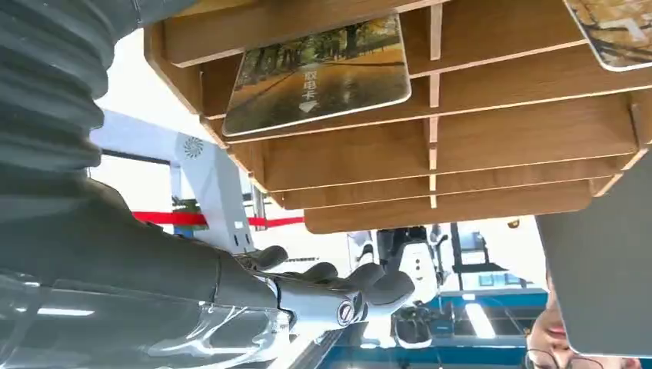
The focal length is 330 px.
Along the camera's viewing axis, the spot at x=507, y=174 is 19.9 cm out.
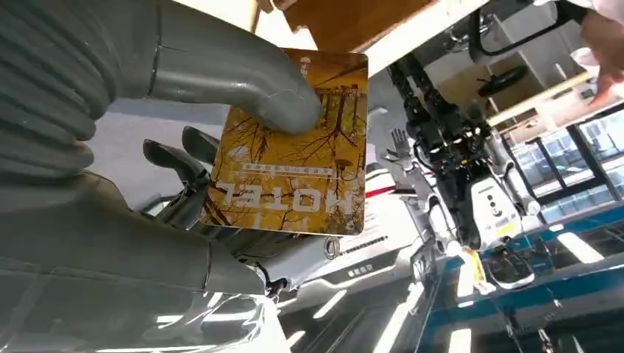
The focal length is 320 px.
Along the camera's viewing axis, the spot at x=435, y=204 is 180.1 cm out.
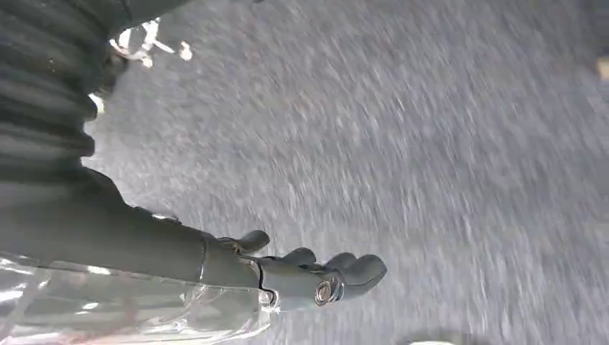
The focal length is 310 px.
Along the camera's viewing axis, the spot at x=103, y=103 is 145.9 cm out.
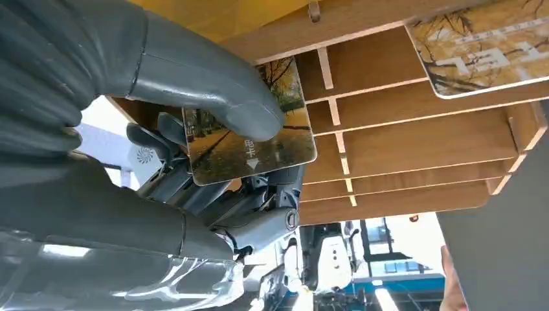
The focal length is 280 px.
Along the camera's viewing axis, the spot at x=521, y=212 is 25.5 cm out.
